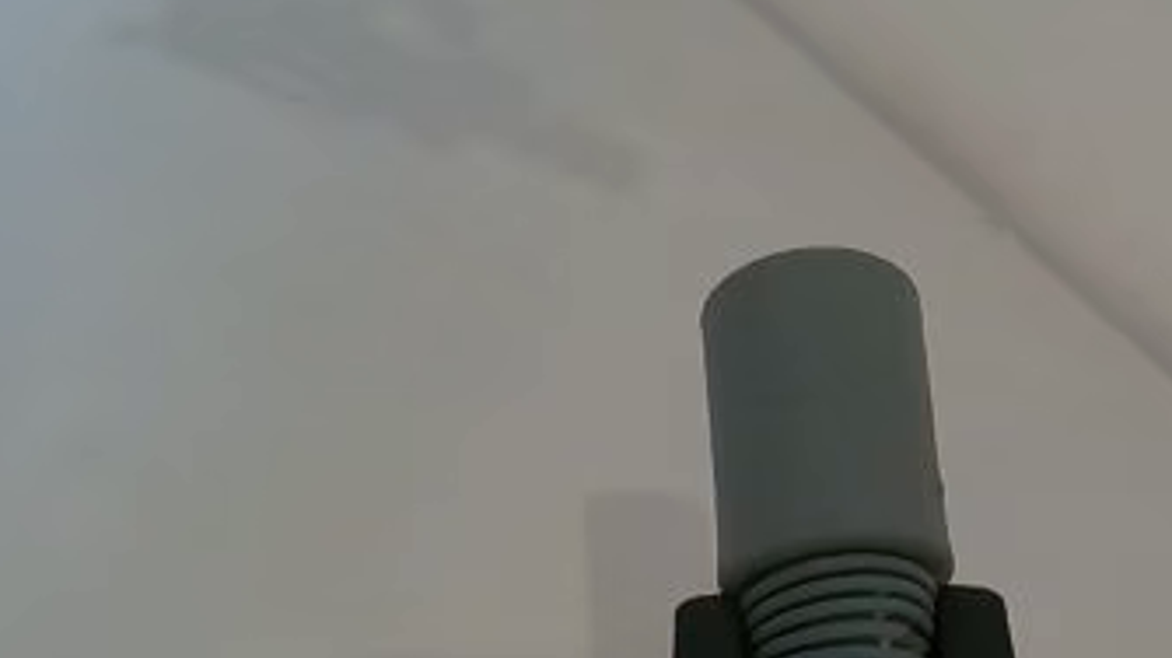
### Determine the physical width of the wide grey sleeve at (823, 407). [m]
Best guess: 0.029 m.

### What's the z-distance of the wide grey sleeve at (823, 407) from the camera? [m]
Roughly 0.172 m.

